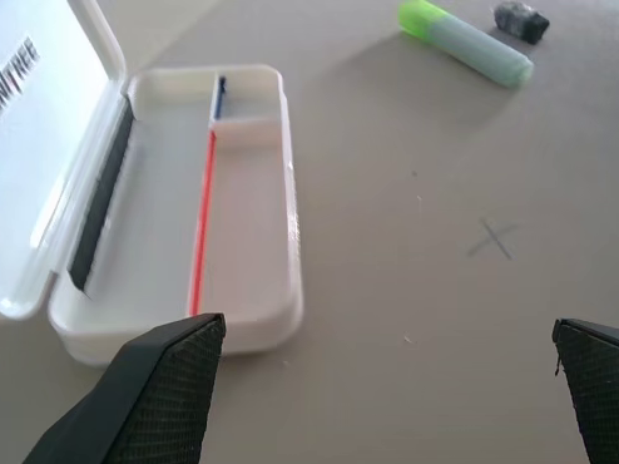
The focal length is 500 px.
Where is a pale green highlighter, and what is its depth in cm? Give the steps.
Pixel: (422, 19)
Edges: (456, 58), (473, 27)
Span in pixels = √((473 - 456)² + (58 - 27)²) = 35 px
Actual span ≈ 2.2 cm
Depth = focal length × actual span / span in pixels = 500 × 2.2 / 35 = 31.4 cm
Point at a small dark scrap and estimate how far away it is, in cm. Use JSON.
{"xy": [520, 19], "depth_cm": 34.1}
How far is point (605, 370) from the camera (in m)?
0.084
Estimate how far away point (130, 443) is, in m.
0.063
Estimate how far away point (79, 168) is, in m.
0.227
